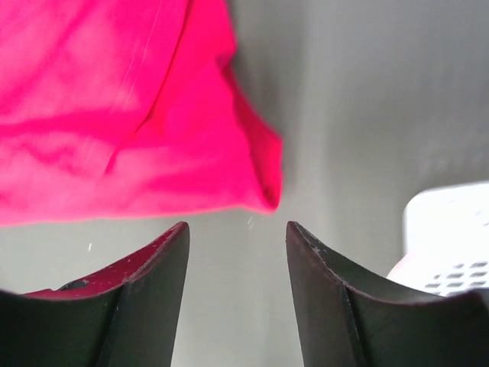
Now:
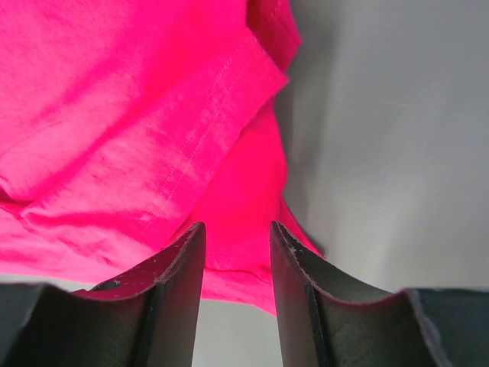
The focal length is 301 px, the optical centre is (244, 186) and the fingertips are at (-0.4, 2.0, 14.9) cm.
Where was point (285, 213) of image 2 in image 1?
[242, 103]
